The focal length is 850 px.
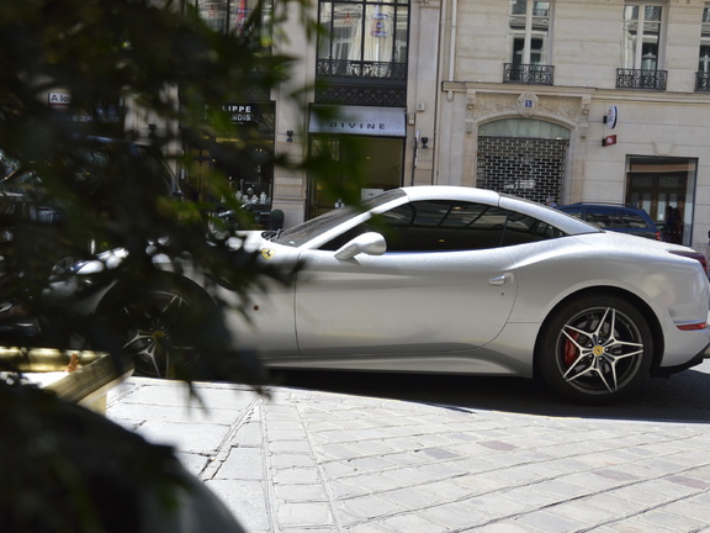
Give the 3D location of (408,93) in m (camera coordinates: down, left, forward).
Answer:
(-5.29, -1.64, 25.84)

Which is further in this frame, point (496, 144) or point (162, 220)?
point (496, 144)

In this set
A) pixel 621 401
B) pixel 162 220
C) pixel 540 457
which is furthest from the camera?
pixel 621 401

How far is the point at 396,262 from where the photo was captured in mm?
5840

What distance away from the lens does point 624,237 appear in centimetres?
652

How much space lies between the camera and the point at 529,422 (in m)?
5.00

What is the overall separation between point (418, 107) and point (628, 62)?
6.76 metres

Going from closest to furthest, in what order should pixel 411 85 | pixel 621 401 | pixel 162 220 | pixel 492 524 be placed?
1. pixel 162 220
2. pixel 492 524
3. pixel 621 401
4. pixel 411 85

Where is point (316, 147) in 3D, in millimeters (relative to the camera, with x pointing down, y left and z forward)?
(-131, 43, 932)

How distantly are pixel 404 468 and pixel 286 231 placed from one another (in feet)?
10.8

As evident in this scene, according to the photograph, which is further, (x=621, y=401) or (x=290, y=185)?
(x=621, y=401)

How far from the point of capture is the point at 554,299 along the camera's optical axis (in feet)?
19.2

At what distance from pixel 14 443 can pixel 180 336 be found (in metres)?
0.22

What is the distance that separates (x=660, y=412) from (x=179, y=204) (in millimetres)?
5415

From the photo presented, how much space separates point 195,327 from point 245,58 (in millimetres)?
318

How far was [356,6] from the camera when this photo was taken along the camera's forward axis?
2550 centimetres

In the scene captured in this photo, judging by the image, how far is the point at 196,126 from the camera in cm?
104

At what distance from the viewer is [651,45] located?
26.3 m

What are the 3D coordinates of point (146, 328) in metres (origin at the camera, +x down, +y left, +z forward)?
(0.08, 0.27, 1.11)

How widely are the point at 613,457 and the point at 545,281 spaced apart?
185 centimetres

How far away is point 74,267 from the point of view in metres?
1.11

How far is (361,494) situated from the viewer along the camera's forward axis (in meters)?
3.32

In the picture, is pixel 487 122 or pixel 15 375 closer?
pixel 15 375
